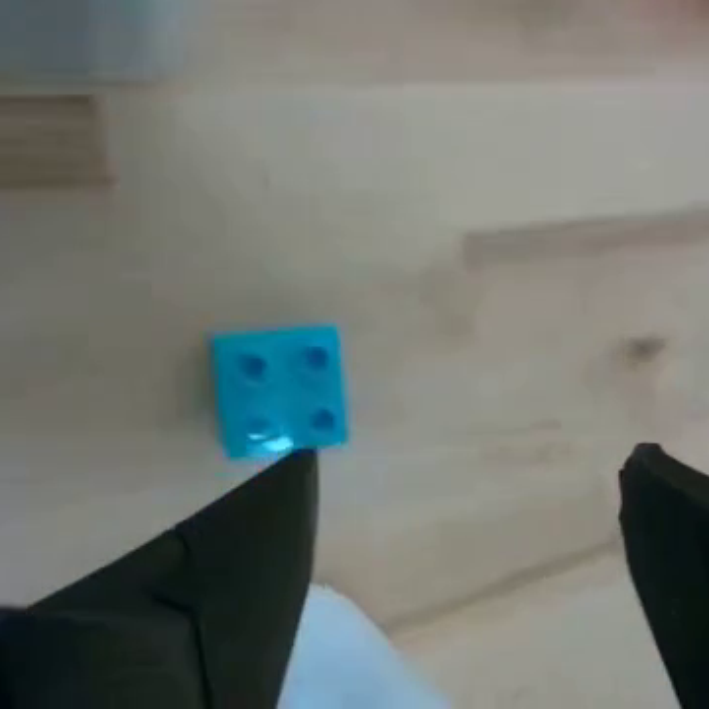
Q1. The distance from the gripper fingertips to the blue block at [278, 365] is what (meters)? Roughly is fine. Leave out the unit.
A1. 0.07

